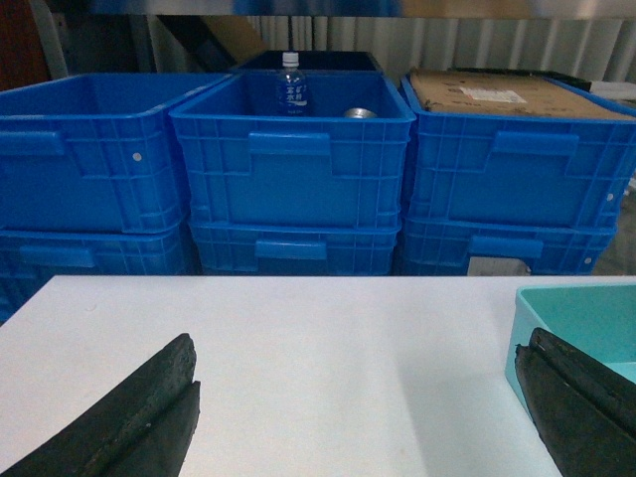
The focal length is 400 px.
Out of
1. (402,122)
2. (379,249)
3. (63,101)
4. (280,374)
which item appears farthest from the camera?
(63,101)

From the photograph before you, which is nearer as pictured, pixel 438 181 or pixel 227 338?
pixel 227 338

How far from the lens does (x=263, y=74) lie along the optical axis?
84.3cm

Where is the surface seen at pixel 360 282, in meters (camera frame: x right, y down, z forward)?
(0.044, 0.046, 0.556)

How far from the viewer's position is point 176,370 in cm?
8.8

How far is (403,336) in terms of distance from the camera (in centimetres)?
46.9

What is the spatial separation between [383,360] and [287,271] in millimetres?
238

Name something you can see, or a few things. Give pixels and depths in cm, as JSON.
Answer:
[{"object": "tabletop", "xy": [299, 348], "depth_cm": 45.1}]

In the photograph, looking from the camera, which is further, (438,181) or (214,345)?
(438,181)

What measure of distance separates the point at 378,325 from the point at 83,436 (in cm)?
43.5

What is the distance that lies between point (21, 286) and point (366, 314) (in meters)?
0.530

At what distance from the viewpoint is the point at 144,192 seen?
525mm

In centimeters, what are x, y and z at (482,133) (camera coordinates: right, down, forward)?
(20.7, -15.6, 53.8)

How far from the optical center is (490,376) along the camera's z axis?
0.417m

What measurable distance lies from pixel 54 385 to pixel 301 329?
0.851ft

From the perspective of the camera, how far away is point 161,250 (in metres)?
0.561

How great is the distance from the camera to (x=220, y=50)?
1240 mm

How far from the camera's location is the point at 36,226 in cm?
56.1
